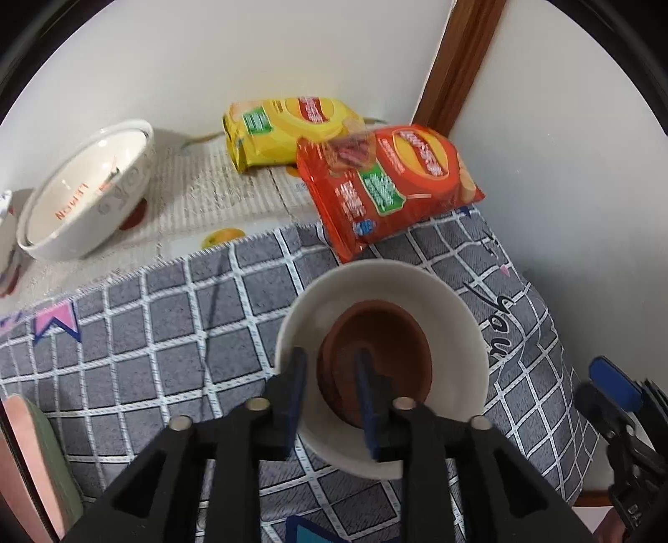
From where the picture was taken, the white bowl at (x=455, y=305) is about 15 cm away.
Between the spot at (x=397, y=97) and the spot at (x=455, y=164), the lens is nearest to the spot at (x=455, y=164).
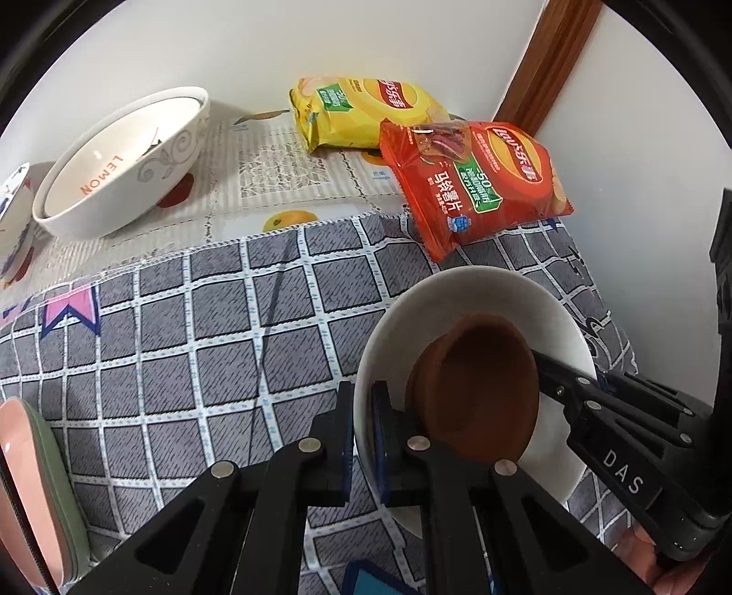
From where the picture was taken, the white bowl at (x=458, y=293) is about 12 cm away.
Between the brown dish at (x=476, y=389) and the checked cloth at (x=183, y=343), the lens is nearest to the brown dish.
